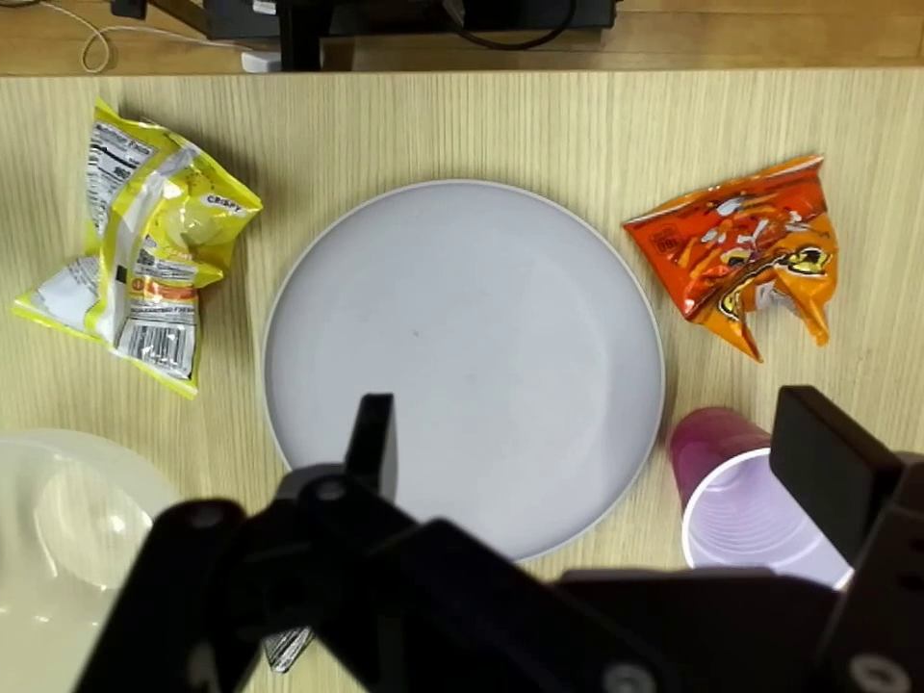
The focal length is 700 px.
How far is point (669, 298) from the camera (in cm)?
45.5
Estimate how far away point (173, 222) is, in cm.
42.2
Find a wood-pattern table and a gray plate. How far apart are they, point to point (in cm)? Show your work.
Wood-pattern table: pixel (456, 125), depth ≈ 44.3 cm
Gray plate: pixel (461, 327), depth ≈ 46.6 cm
Offset in the image plane ≈ 12.7 cm
Depth offset = 46.6 - 44.3 = 2.3 cm
Total distance = sqrt(offset in the image plane^2 + depth offset^2) = sqrt(12.7^2 + 2.3^2) = 12.9 cm
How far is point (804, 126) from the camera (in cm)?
42.6
